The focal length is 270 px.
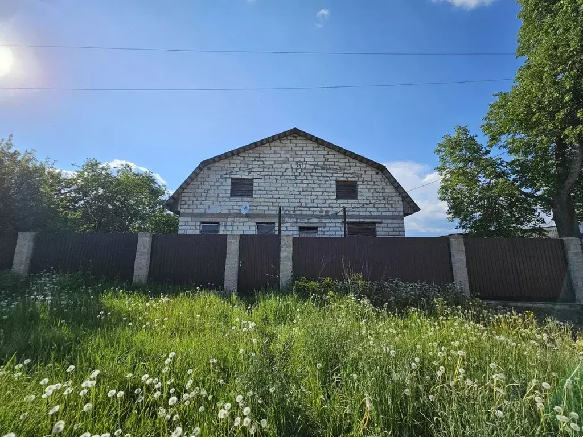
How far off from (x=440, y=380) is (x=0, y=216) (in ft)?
47.7

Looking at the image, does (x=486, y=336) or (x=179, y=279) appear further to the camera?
(x=179, y=279)

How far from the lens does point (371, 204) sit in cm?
1291

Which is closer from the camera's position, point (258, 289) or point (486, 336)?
point (486, 336)

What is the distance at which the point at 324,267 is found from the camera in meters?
8.23

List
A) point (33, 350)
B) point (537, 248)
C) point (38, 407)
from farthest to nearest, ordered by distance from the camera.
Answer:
point (537, 248) → point (33, 350) → point (38, 407)

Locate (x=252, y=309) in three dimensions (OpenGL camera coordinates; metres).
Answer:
(-0.73, -1.69, -4.98)

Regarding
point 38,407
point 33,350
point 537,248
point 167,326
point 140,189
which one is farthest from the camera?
point 140,189

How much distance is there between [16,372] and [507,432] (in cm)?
351

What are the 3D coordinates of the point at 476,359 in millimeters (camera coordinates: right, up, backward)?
(1813, -1383, -2623)

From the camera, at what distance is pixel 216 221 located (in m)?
12.4

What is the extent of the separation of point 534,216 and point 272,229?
1264cm

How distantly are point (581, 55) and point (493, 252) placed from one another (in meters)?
8.48

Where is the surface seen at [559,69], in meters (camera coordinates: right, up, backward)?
(10.33, 5.74, -10.30)

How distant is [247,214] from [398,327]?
9.58 meters

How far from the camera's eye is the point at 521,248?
8.09m

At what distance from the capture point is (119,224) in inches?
732

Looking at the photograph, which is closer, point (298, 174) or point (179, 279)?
point (179, 279)

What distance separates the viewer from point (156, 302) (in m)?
5.27

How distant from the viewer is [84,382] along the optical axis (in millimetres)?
1832

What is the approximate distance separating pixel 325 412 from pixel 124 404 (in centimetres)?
151

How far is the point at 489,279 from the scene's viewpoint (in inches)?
316

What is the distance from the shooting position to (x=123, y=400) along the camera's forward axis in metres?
2.05
